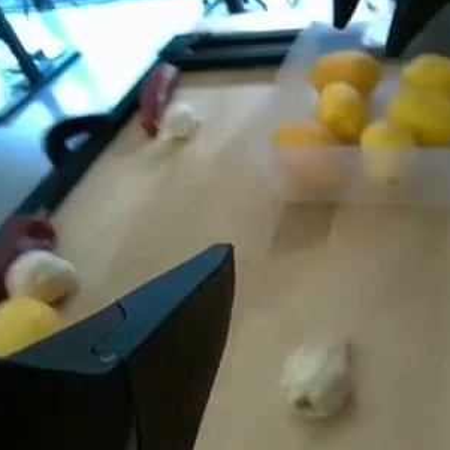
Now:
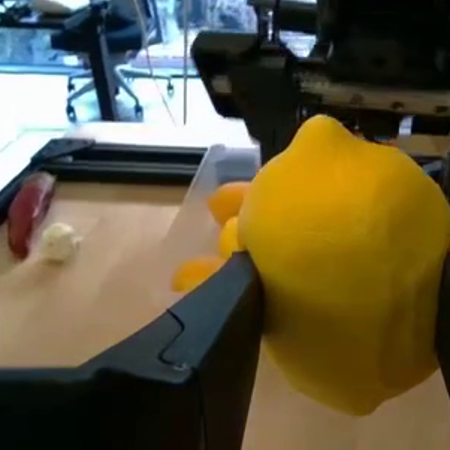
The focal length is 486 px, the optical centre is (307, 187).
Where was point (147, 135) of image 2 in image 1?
[257, 22]
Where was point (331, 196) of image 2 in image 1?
moved
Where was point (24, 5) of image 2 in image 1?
out of view
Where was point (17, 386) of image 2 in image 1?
on the gripper
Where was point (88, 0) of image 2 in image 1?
out of view
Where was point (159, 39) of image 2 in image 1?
out of view
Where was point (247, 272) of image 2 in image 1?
on the gripper
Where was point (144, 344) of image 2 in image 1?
on the gripper
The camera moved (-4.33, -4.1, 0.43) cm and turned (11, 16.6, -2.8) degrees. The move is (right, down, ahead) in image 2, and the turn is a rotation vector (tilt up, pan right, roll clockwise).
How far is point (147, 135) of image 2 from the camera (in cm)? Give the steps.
Same point in image 1: (257, 22)
Lens distortion: small
Without the rotation = (257, 22) rotated by (-11, -16.6, 2.8) degrees = (118, 108)
Shift in x = 118 - 147 = -29 px
Pixels from centre = 118 - 307 = -189 px
Depth = (focal length * move right - pixels from centre * move ahead) / shift = (486 * (-4.33) - (-189) * 0.43) / (-29) = (-2104.38 - (-81.27)) / (-29) = -2023.11 / (-29) = 69.8 cm
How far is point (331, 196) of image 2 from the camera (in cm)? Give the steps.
Same point in image 1: it moved, so can't triangulate
Depth by eye: about 9.0 cm
